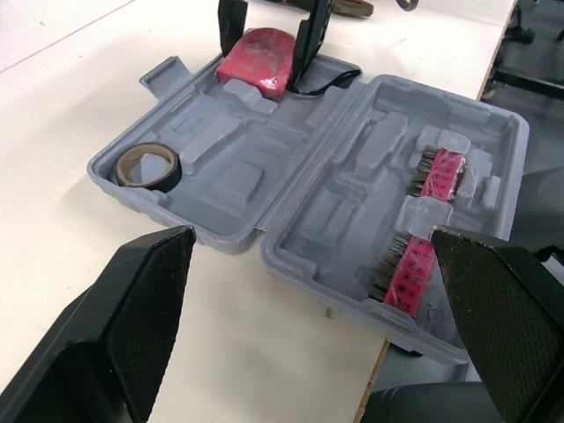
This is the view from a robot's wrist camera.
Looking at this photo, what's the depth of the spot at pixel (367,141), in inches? Around 9.6 in
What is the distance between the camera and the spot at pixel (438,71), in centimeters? Around 32.0 cm
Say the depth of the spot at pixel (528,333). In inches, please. Around 2.5 in
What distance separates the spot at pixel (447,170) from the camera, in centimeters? Around 22.5 cm
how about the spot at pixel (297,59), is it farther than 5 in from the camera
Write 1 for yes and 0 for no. 1
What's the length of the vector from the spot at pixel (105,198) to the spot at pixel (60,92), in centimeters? Around 13.9 cm
